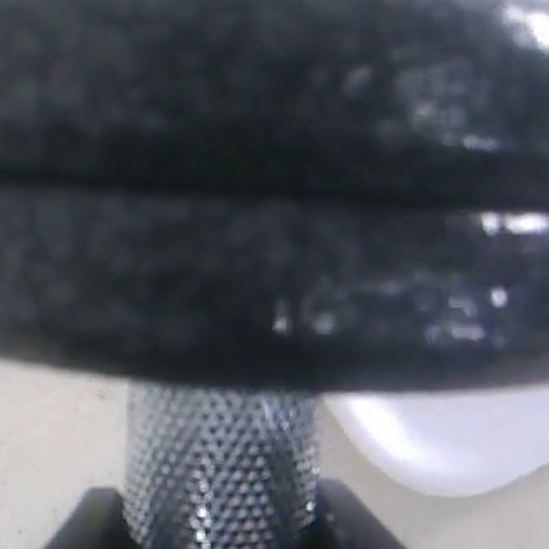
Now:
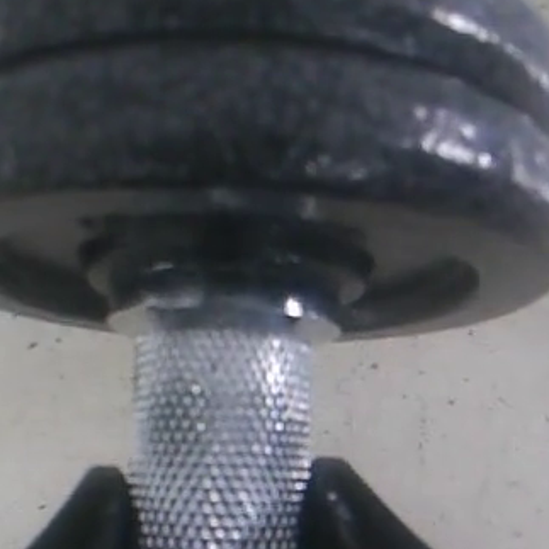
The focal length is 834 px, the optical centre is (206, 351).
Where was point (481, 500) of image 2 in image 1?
out of view
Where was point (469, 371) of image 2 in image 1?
hidden
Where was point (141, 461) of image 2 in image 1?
moved
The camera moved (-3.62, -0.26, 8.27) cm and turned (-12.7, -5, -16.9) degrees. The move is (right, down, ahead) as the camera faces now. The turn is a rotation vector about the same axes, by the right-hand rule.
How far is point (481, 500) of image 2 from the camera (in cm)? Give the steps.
Same point in image 1: out of view, so can't triangulate
Depth by eye ≈ 16.4 cm
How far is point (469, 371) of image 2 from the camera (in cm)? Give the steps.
Same point in image 1: hidden, so can't triangulate
Depth by eye ≈ 17.4 cm
